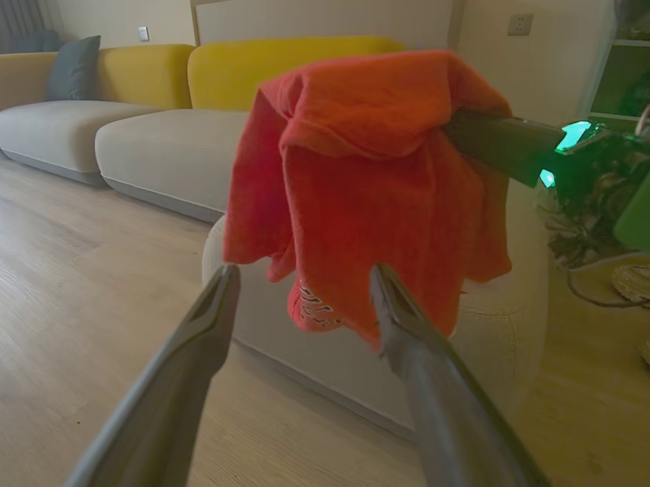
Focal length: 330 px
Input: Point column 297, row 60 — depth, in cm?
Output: ~141.6 centimetres.
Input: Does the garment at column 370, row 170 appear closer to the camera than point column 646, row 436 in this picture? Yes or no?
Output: Yes.
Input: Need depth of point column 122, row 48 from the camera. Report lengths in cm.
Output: ~192.7 centimetres.
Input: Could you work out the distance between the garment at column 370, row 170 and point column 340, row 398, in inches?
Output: ~21.2 inches.
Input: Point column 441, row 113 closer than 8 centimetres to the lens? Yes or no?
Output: No.
